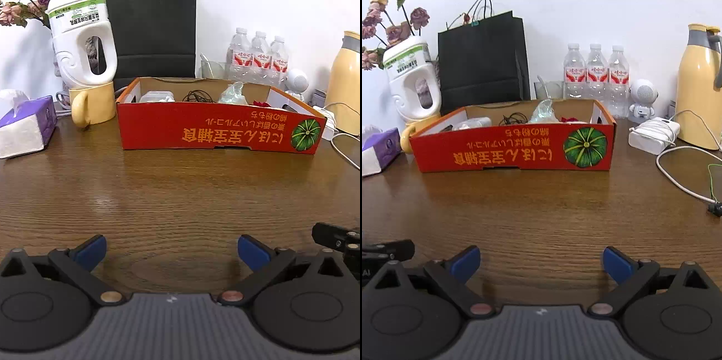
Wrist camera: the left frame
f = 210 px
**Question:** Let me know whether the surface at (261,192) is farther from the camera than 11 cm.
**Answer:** yes

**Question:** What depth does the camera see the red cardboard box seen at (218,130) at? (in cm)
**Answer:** roughly 28.1 cm

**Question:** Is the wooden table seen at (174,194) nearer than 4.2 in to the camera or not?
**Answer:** no

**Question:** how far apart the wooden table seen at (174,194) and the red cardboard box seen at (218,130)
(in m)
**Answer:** roughly 0.120 m

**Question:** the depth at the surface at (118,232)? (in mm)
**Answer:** roughly 177 mm

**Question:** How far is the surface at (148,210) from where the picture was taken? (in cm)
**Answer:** roughly 20.0 cm

